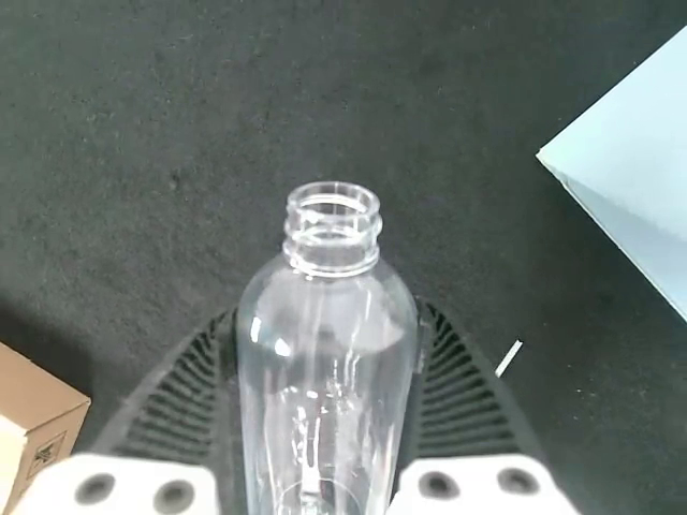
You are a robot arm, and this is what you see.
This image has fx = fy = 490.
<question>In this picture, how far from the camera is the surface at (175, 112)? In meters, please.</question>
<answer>about 0.282 meters</answer>
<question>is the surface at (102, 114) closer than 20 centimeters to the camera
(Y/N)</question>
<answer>N</answer>
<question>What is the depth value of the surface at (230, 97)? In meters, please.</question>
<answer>about 0.274 meters</answer>
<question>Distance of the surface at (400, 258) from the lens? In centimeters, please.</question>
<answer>about 26.1 centimeters</answer>
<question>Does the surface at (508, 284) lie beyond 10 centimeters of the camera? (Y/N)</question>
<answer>Y</answer>
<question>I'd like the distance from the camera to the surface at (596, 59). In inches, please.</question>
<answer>about 9.1 inches</answer>
